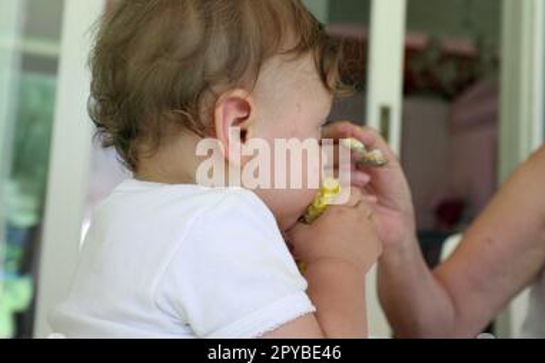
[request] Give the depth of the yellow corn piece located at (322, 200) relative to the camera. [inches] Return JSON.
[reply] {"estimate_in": 28.4}
